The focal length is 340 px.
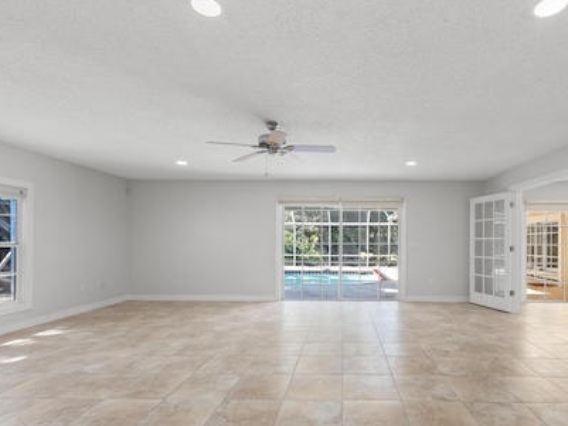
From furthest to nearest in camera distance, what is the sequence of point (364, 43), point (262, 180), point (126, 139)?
point (262, 180) → point (126, 139) → point (364, 43)

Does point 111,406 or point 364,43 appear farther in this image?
point 111,406

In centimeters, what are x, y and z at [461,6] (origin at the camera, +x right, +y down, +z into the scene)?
(93, -107, 172)

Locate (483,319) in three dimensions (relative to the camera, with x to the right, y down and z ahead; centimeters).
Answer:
(318, 169, 479)

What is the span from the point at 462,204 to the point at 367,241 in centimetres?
207

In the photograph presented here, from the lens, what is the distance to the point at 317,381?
2800 millimetres

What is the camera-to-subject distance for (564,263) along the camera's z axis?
20.9 ft

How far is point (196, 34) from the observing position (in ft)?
7.32

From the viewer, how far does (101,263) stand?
676 cm

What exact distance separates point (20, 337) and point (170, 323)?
167cm

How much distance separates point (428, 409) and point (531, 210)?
20.3 ft

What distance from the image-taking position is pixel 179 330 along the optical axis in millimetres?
4795

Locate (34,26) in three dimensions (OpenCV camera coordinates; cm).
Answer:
(-138, -105, 232)

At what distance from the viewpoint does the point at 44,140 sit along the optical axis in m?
4.85

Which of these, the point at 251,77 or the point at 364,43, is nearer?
the point at 364,43

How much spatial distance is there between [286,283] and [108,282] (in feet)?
11.4

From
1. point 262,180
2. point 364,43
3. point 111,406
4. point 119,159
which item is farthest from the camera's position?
point 262,180

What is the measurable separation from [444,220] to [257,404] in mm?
5403

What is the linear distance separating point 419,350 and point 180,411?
97.1 inches

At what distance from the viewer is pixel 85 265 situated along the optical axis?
251 inches

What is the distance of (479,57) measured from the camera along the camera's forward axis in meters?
2.15

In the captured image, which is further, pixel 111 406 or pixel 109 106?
pixel 109 106

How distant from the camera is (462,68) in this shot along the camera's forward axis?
2.31m
